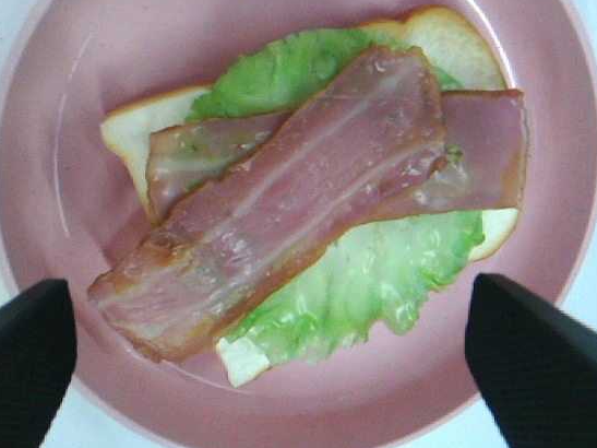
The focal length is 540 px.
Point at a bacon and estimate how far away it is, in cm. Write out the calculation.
Position in the image: (363, 142)
Endpoints: (123, 334), (436, 83)
Apparent size = √((436 − 123)² + (334 − 83)²) = 401 px
Physical size ≈ 13.2 cm
Distance from the camera = focal length × physical size / apparent size = 540 × 13.2 / 401 = 17.8 cm
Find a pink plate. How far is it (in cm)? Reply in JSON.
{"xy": [145, 15], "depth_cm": 18.2}
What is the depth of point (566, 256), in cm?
20.7
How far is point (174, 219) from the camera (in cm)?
17.0
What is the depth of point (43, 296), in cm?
10.5
